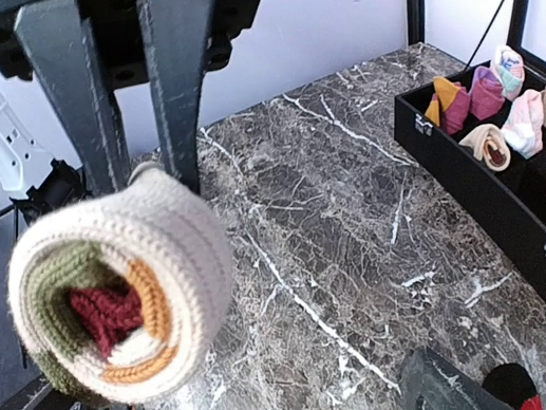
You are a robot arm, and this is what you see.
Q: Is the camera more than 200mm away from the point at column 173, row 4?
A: no
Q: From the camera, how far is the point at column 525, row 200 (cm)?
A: 36.1cm
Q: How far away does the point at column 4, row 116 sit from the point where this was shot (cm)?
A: 30.4cm
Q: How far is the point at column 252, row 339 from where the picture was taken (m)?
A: 0.355m
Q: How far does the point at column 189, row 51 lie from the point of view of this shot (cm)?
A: 8.8cm
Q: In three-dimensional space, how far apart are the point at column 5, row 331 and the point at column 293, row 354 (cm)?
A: 40.5cm
